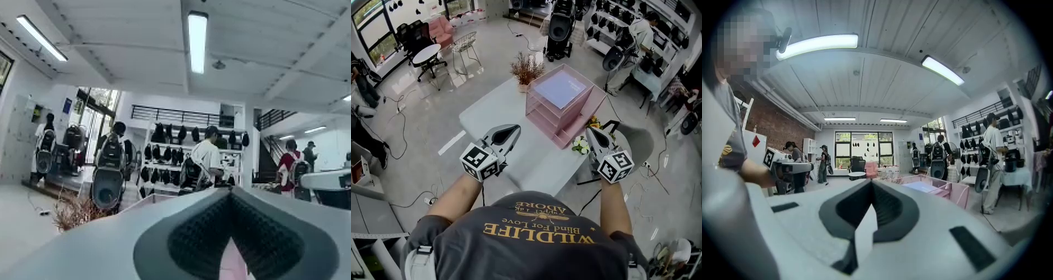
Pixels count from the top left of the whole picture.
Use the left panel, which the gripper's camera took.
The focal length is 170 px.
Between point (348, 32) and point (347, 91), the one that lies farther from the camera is point (347, 91).
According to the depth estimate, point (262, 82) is 10.0 ft from the camera.
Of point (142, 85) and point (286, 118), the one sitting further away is point (286, 118).
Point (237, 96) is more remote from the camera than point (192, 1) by 7.2 ft.
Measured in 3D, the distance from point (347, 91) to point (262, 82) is 7.1 ft.
